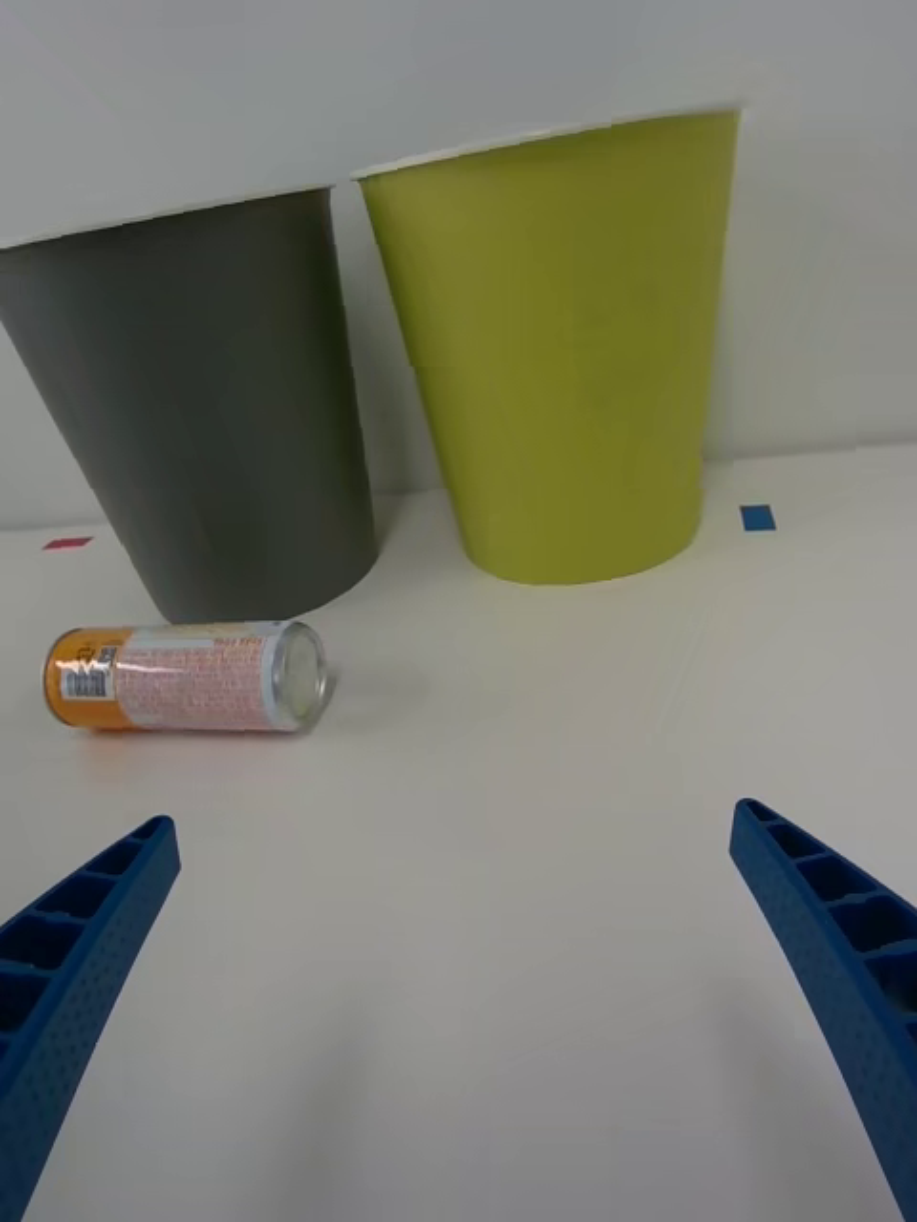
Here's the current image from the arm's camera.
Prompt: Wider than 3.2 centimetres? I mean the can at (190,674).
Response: Yes.

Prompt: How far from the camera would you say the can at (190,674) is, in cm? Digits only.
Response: 34.7

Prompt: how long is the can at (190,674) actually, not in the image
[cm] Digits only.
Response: 14.1

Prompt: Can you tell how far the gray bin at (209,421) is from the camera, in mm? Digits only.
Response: 394

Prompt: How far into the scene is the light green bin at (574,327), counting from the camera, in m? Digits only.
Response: 0.361

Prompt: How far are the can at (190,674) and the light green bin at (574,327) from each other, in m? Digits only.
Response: 0.246

